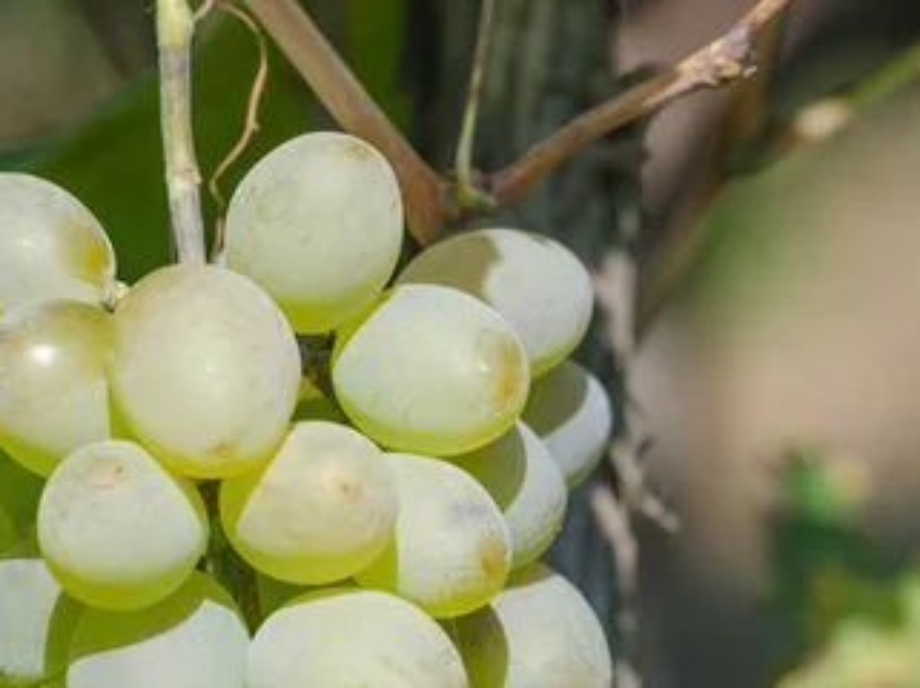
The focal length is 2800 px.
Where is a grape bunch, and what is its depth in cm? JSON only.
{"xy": [207, 597], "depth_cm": 33.7}
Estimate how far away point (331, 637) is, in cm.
32.6
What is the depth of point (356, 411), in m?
0.341
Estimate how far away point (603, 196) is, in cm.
43.7
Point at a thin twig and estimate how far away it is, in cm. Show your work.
Position in the image: (250, 104)
Edges: (213, 256), (242, 10)
Size in pixels = √((242 - 213)² + (256 - 10)²) = 248 px
Real size ≈ 3.3 cm
Depth = focal length · real size / size in pixels = 2800 · 3.3 / 248 = 37.3 cm
